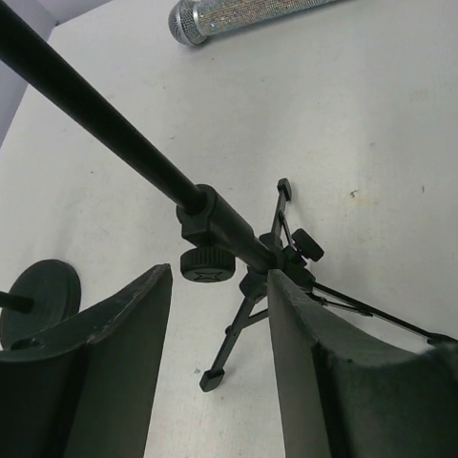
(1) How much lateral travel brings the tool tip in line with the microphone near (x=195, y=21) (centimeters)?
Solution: left 4.2
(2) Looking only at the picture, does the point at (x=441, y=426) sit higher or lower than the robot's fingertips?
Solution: lower
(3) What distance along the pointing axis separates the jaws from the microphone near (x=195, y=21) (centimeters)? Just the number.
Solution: 38.6
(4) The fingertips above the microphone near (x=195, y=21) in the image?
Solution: no
